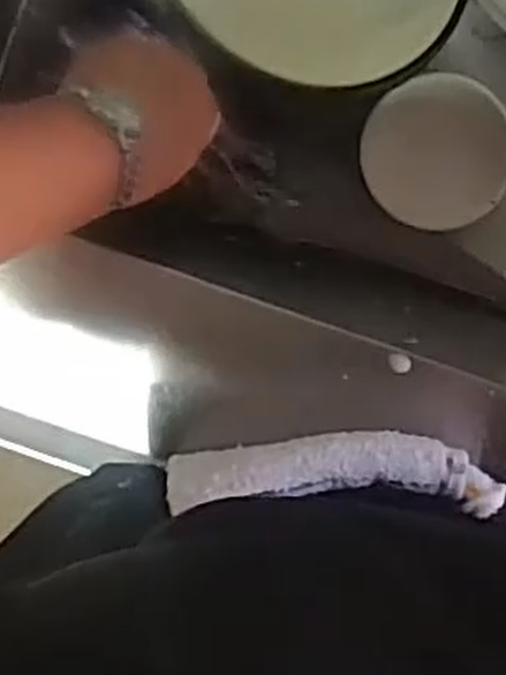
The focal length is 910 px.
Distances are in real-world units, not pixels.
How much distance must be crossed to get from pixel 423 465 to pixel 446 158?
1.113 ft

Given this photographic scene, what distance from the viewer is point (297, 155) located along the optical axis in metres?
0.667

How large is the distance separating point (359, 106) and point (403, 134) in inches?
1.55

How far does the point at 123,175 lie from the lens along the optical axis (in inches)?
16.34

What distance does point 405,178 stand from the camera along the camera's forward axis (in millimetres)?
670

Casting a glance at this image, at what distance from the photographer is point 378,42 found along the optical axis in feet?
1.931

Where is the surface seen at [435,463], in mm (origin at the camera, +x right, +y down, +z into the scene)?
(78, 53, 385)

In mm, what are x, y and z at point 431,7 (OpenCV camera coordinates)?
(123, -227, 597)

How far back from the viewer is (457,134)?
0.651 m

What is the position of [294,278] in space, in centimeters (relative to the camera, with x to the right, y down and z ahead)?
(2.9, -4.1, 61.6)

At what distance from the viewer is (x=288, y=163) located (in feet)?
2.194

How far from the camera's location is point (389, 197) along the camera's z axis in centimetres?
67.8

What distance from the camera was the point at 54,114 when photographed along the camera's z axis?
1.289 ft

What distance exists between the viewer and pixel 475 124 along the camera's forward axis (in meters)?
0.648
